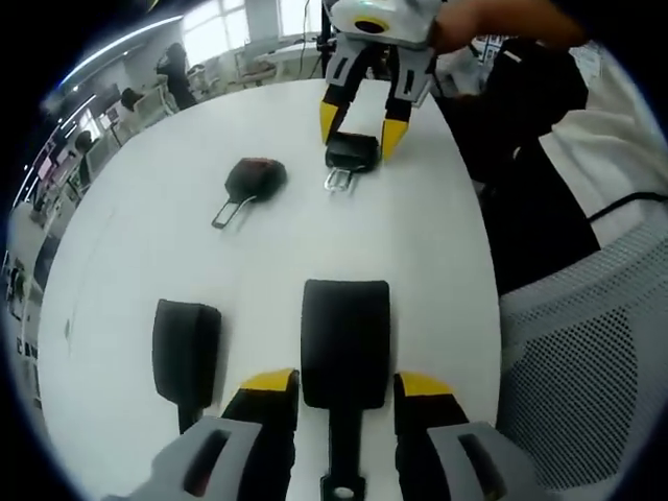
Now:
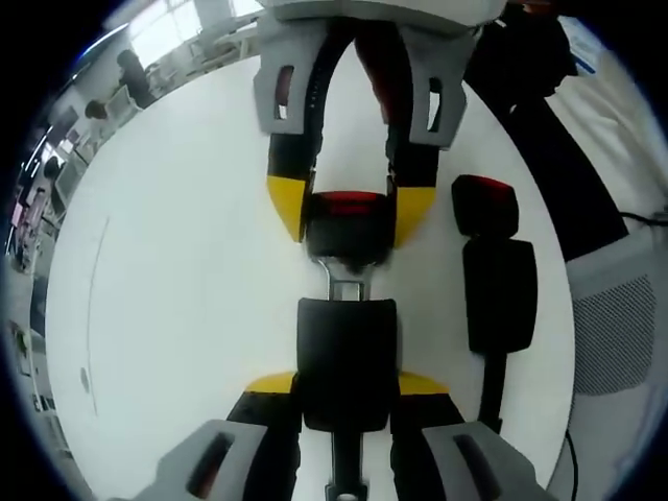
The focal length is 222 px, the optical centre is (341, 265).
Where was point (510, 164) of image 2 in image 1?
[450, 197]
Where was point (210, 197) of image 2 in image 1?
[169, 215]
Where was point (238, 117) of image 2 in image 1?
[210, 150]
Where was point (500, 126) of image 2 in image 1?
[457, 159]
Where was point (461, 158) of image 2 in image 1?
[379, 192]
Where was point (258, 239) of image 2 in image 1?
[183, 252]
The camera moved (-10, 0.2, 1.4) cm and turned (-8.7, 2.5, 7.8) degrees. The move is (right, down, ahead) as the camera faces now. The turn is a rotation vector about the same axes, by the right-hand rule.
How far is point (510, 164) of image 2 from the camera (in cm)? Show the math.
Match in image 1: (450, 197)
Lens distortion: too large to triangulate
Depth ~ 17.4 cm
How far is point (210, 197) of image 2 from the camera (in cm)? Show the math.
Match in image 1: (169, 215)
Lens distortion: too large to triangulate
Depth ~ 16.1 cm
